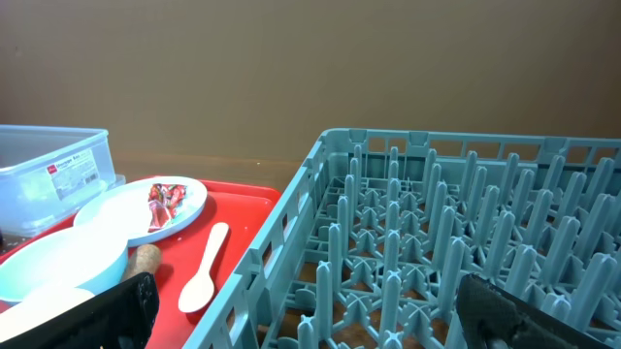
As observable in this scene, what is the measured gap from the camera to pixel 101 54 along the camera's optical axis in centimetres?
66.9

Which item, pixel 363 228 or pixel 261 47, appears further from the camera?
pixel 261 47

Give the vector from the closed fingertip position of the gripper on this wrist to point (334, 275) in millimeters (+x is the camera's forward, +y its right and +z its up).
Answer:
(234, 28, -72)

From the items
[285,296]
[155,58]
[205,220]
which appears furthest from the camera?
[155,58]

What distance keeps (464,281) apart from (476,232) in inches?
12.68

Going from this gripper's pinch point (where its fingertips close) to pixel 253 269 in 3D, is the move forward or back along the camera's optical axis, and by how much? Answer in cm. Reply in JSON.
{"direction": "forward", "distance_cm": 15.5}

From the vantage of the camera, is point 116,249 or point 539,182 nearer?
point 116,249

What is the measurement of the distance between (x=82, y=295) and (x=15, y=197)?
0.267 metres

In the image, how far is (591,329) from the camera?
266 millimetres

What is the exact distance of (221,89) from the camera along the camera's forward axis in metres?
0.639

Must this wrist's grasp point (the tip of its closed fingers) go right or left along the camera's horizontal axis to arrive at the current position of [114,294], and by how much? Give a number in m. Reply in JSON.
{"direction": "left", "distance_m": 0.046}

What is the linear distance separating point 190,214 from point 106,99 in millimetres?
460

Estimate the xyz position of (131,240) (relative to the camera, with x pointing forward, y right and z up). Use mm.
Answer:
(394, -222, -85)

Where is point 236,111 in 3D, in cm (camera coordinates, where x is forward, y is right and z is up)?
(65.3, -14.8, 12.8)

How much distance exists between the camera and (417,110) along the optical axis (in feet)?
1.858

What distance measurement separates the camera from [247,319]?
0.234 meters

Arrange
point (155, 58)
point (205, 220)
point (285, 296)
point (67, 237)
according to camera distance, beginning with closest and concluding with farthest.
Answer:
point (285, 296) < point (67, 237) < point (205, 220) < point (155, 58)

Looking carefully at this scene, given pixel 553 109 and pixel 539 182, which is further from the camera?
pixel 553 109

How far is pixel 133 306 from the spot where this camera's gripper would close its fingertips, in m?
0.047

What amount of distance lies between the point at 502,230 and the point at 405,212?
0.126 meters

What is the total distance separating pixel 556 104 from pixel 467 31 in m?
0.191

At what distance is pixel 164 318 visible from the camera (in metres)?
0.308

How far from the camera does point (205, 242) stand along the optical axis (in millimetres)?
416

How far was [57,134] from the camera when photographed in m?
0.580

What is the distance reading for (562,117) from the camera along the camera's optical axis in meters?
0.517

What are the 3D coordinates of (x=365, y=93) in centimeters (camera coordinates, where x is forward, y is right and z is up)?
(57.6, 10.6, 14.7)

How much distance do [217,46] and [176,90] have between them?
0.461 ft
